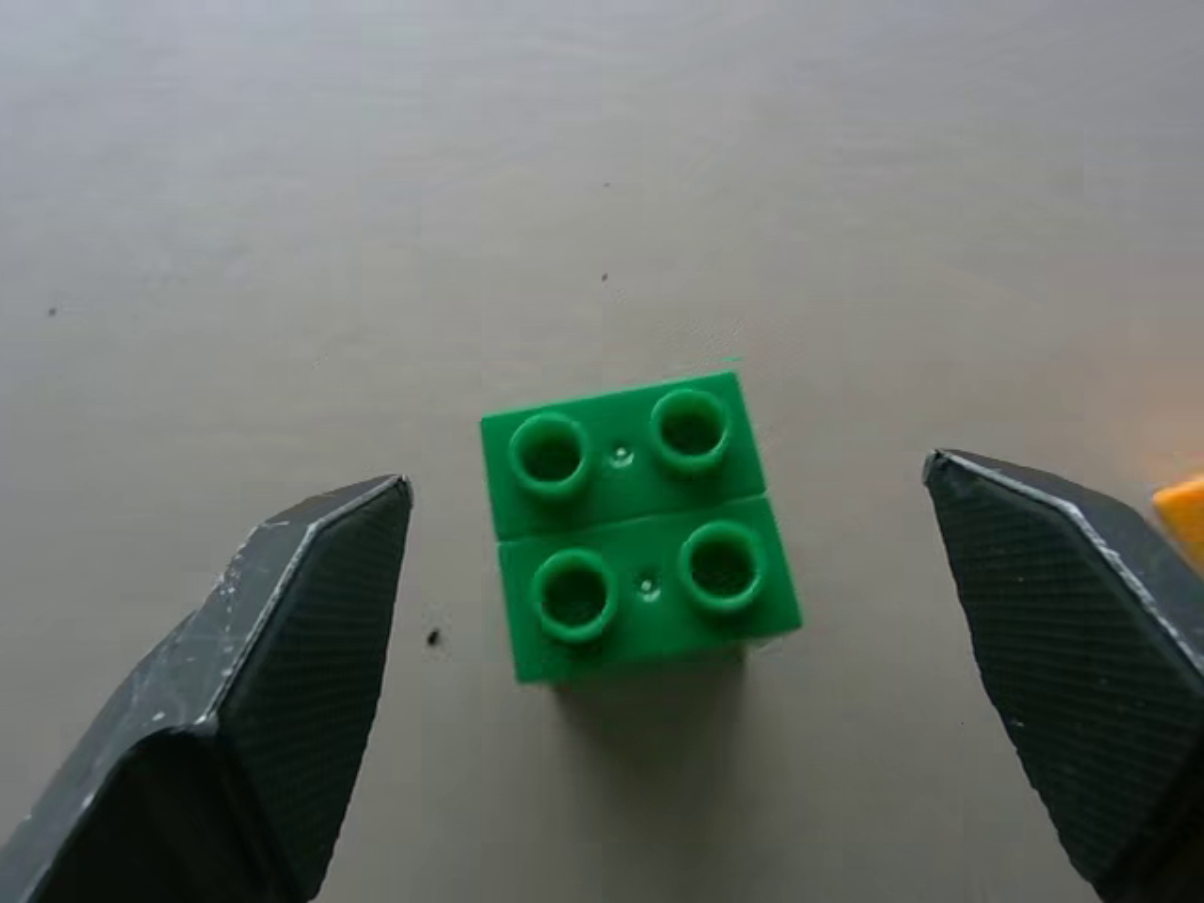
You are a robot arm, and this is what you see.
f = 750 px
To grasp the green cube at (642,554), the gripper must open about 0.033 m.
The green cube at (642,554) sits 0.089 m from the camera.
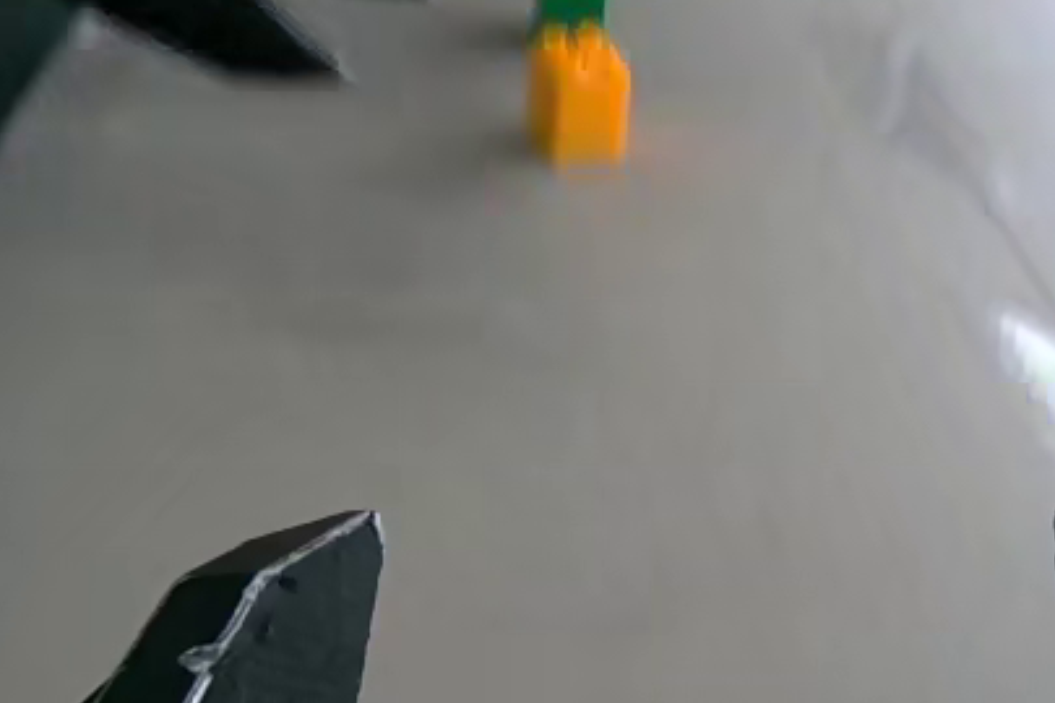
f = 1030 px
To grasp the yellow cube at (579,74), the gripper must open about 0.040 m.
The yellow cube at (579,74) sits 0.399 m from the camera.
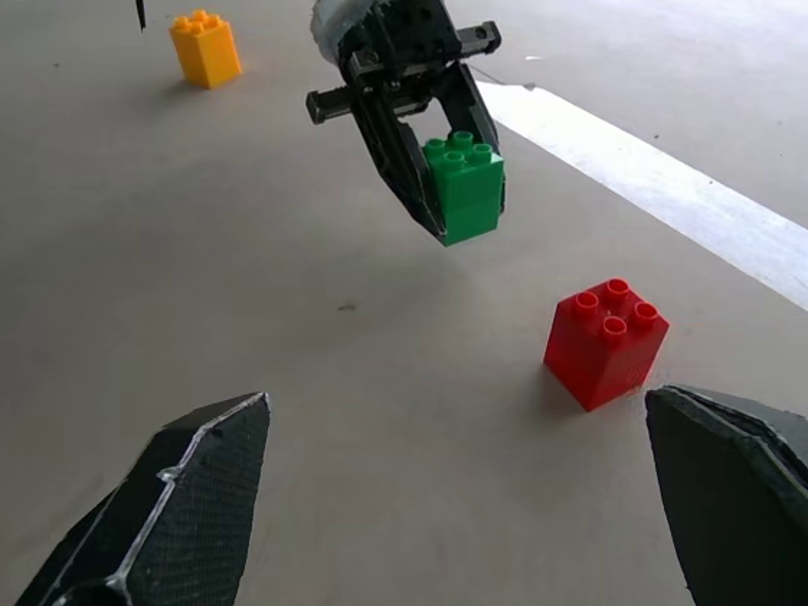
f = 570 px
The green cube at (468,173) sits 0.248 m from the camera.
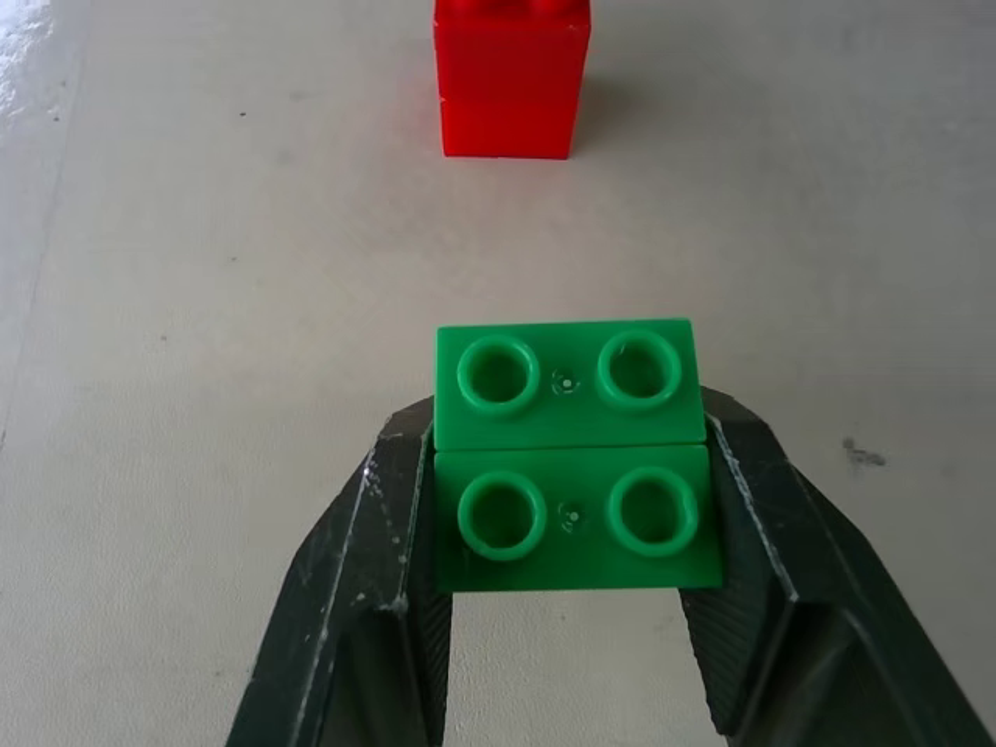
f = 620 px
The green cube at (571,385) sits 0.078 m from the camera.
